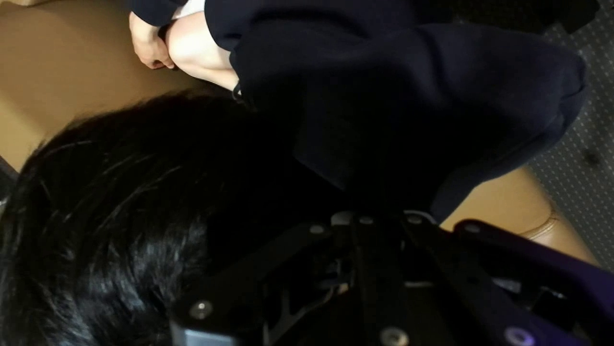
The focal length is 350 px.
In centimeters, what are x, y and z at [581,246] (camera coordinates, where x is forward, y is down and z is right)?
(99.3, 20.5, 76.9)

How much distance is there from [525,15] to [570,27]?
0.453 ft

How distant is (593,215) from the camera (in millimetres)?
1339

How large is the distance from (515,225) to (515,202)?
71 mm

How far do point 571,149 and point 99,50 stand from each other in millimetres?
1482

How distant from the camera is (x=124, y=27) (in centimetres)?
83.0

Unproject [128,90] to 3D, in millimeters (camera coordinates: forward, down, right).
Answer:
(765, -182, -391)

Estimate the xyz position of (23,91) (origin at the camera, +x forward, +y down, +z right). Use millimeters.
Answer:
(665, -156, -538)

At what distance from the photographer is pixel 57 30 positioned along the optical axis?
73.0cm

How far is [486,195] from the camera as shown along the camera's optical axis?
3.071ft

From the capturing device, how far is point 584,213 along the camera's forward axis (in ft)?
4.413

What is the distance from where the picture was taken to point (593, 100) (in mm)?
1177

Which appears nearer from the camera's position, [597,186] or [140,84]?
[140,84]

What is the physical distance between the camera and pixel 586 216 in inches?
53.09

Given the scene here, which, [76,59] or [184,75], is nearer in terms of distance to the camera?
[76,59]

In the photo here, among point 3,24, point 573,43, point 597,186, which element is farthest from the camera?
point 597,186

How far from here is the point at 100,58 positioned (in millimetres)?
756

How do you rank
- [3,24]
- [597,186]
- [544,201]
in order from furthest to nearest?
1. [597,186]
2. [544,201]
3. [3,24]

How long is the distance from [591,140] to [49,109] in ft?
5.183

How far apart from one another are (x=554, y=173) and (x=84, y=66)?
1.505 meters

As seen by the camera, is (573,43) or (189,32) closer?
(189,32)

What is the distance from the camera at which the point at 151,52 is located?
709mm

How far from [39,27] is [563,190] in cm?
166.3
